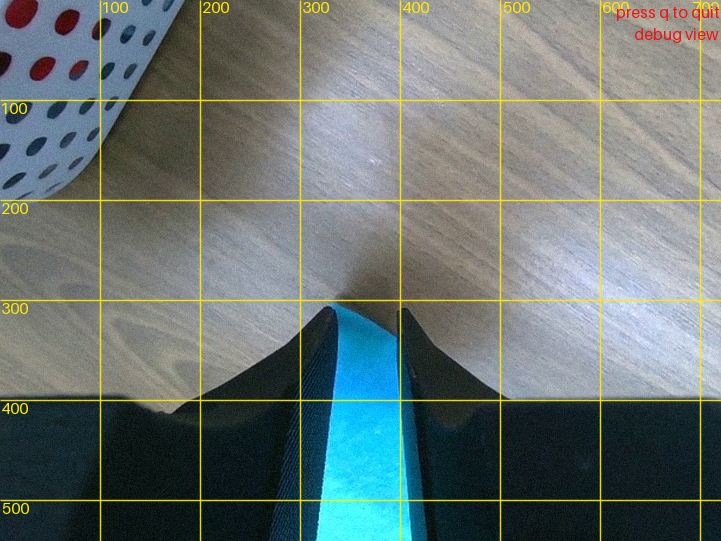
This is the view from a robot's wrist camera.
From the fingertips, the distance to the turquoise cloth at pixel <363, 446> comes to 0.053 meters.
